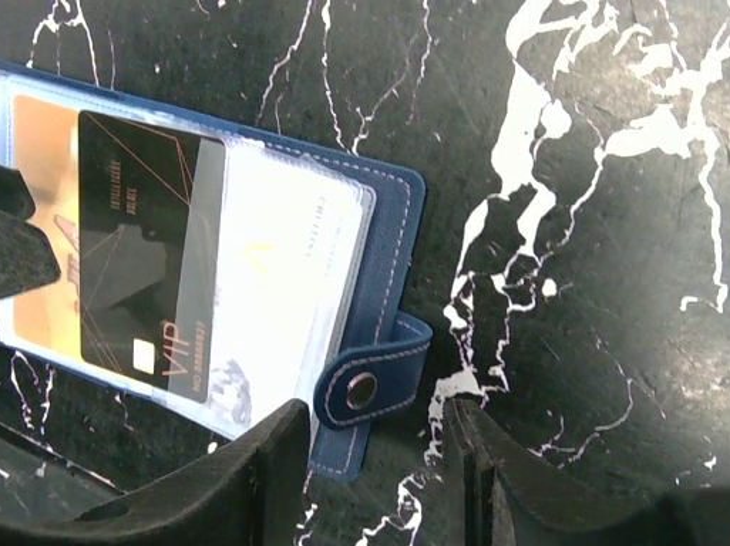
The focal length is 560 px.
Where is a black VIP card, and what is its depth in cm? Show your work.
Location: (150, 178)
Endpoints: (134, 376), (152, 127)
Span in pixels = √((152 - 134)² + (376 - 127)²) = 250 px
True span ≈ 8.5 cm
Depth = focal length · true span / span in pixels = 560 · 8.5 / 250 = 19.0 cm
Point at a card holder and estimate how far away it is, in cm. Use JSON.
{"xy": [370, 380], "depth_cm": 14.4}
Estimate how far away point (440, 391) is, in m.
0.174
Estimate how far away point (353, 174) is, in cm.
16.0
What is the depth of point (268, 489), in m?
0.105
